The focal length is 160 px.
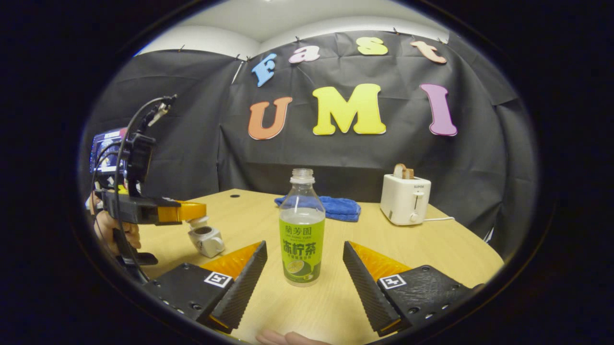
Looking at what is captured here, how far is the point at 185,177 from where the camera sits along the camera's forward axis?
873 millimetres

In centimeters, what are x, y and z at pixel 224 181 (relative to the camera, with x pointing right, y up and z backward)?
(-64.8, -4.5, -105.7)

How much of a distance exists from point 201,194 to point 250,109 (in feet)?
2.70

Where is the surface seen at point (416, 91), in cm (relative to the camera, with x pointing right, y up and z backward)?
(51.2, 46.5, -49.2)

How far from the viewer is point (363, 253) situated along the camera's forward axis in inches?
4.41

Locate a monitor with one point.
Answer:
(102, 152)

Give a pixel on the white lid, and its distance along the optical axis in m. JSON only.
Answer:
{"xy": [197, 222], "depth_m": 0.215}

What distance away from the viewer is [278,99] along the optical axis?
86.4cm

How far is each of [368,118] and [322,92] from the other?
310 mm

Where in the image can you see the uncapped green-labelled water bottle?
(302,235)

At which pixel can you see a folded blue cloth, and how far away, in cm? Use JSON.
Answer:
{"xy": [338, 208], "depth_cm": 52.7}

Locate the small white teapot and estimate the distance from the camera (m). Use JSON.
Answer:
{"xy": [209, 241], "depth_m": 0.216}

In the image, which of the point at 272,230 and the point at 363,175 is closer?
the point at 272,230

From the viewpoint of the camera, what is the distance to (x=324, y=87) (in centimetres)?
71.8

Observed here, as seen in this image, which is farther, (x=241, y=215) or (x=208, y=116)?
(x=208, y=116)

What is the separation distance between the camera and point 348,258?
122 mm

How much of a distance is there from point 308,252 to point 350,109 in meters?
0.71

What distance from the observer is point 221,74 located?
96.8 cm

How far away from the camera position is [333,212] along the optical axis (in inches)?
20.23

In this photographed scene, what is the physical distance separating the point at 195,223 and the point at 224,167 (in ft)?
3.15

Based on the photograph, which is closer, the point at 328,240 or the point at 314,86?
the point at 328,240

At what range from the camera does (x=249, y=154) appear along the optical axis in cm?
94.0

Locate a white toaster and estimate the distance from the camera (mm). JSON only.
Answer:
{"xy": [405, 206], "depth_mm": 378}
